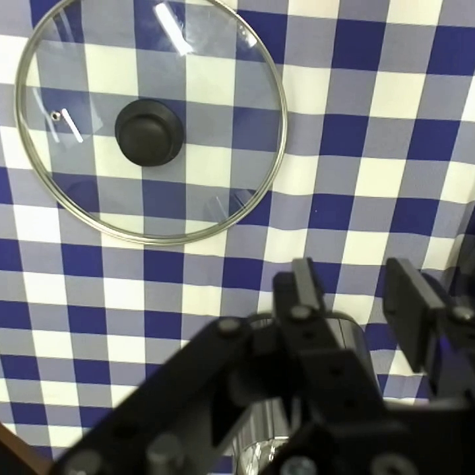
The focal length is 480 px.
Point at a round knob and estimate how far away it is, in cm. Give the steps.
Location: (147, 126)
Endpoints: (134, 102), (164, 163)
Apparent size = sqrt((164 - 134)^2 + (163 - 102)^2) = 68 px
Physical size: about 5.7 cm
Distance from the camera = focal length * physical size / apparent size = 480 * 5.7 / 68 = 40.2 cm
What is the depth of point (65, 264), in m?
0.537
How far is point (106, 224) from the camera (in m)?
0.509
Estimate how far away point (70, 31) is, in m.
0.417
